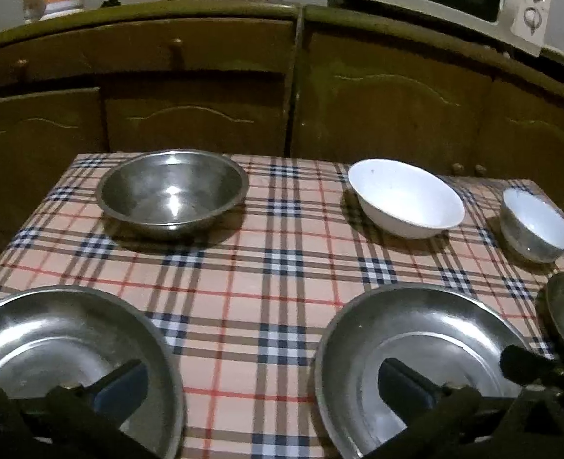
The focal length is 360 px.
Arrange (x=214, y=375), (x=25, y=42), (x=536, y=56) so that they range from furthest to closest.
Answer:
(x=536, y=56) → (x=25, y=42) → (x=214, y=375)

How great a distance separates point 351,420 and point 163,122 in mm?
645

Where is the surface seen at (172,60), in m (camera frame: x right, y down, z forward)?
(-0.191, -0.314, 0.592)

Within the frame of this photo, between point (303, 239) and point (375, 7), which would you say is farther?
point (375, 7)

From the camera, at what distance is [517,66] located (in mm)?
566

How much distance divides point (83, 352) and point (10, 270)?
15.1cm

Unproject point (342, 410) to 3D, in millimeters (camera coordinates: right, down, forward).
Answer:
(45, 128, 235)

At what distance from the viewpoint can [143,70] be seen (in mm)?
602

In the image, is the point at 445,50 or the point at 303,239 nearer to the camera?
the point at 303,239

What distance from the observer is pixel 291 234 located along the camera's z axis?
40.8cm

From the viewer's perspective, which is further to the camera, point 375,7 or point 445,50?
point 375,7

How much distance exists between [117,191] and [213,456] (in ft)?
1.01

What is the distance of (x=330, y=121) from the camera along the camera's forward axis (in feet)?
2.23

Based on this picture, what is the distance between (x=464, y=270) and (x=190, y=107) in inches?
22.00

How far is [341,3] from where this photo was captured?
714 millimetres

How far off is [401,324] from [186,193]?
28.6cm

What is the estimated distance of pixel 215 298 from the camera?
321mm

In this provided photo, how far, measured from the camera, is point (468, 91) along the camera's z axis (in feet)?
2.03

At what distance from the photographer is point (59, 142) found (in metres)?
0.69

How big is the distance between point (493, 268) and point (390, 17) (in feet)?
1.83

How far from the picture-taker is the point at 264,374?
0.26 meters

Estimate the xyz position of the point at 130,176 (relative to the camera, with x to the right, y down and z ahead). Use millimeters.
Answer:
(-182, -68, 414)

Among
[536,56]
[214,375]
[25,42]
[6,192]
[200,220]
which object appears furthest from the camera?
[6,192]
